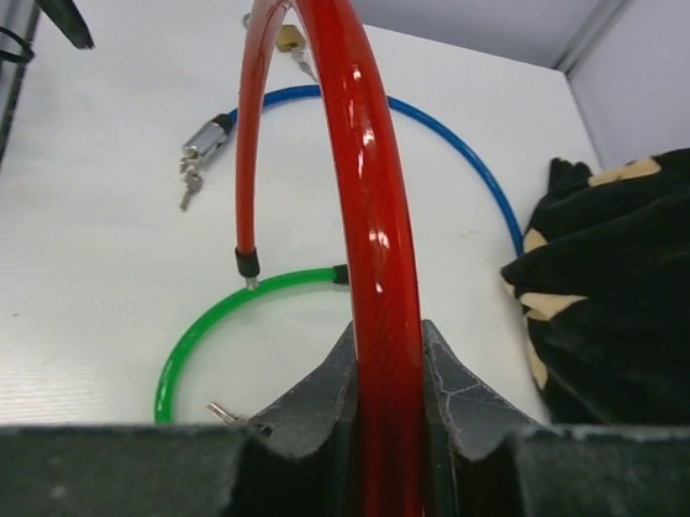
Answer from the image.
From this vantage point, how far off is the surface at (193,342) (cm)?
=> 44.4
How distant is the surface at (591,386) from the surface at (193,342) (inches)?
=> 13.3
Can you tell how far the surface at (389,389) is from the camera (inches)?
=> 4.1
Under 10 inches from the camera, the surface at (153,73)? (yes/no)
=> No
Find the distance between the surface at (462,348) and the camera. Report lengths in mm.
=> 522
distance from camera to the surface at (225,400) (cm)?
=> 43.8
